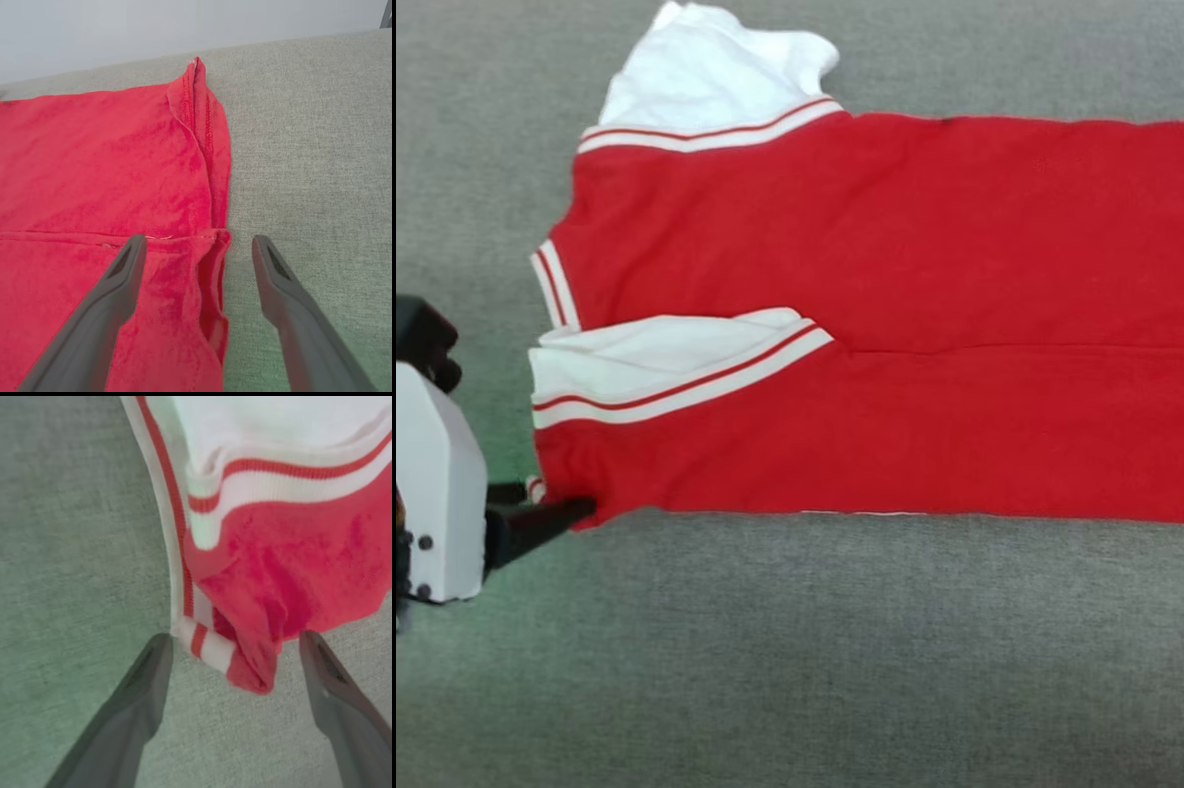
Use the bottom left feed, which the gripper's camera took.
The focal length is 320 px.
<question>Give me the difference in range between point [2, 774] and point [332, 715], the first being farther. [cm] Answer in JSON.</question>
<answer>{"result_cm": 5.3}</answer>
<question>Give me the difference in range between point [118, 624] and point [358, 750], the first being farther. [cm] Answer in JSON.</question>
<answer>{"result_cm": 6.8}</answer>
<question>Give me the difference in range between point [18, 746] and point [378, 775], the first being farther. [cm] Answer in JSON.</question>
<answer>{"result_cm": 7.1}</answer>
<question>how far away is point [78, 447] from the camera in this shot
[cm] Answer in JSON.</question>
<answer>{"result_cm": 11.9}</answer>
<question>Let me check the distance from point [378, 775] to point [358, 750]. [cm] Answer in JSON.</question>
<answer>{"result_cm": 0.7}</answer>
